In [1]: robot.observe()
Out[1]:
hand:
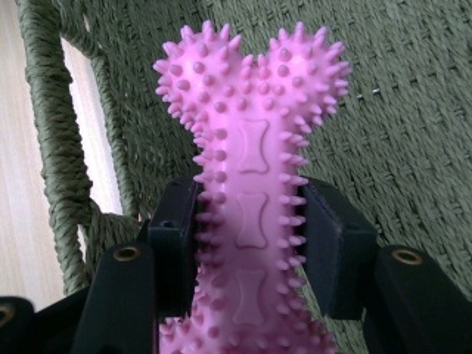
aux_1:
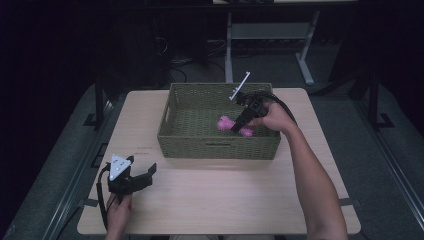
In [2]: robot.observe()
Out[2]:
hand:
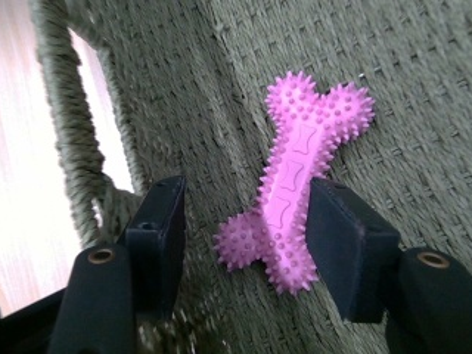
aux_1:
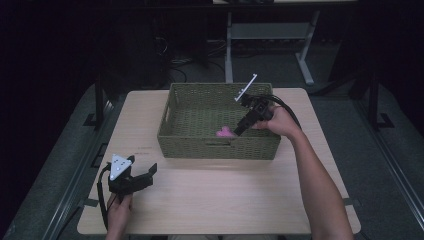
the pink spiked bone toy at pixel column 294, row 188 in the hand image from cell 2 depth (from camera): 0.168 m
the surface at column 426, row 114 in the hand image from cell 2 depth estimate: 0.188 m
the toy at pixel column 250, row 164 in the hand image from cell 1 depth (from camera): 0.077 m
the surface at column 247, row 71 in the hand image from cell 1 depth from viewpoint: 0.077 m
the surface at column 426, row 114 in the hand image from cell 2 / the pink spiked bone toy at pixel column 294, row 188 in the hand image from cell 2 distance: 0.090 m
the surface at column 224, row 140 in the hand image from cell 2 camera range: 0.209 m
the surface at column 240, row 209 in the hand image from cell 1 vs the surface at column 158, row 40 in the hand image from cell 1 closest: the surface at column 240, row 209 in the hand image from cell 1
